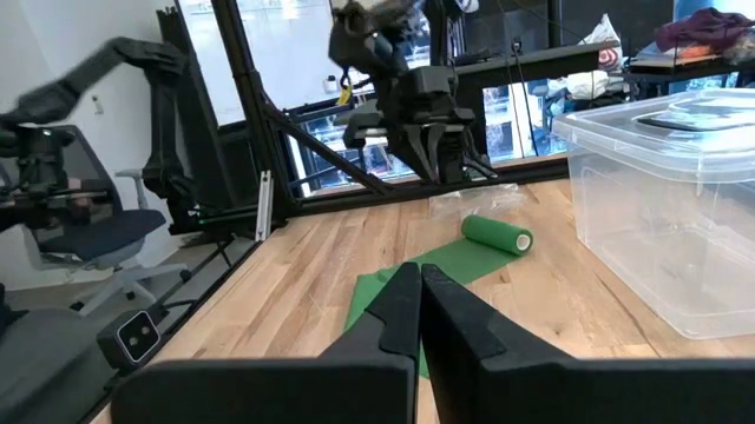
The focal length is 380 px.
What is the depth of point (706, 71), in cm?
180.5
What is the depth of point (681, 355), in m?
0.290
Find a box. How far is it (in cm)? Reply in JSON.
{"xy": [673, 201], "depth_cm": 29.2}
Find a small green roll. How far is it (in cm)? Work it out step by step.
Location: (496, 233)
Endpoints: (463, 223), (531, 246)
Span in the image = sqrt((531 - 463)^2 + (246 - 223)^2) = 72 px
Real span: about 10.0 cm
Distance = focal length * real span / span in the image = 380 * 10.0 / 72 = 52.8 cm
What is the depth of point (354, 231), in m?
0.663
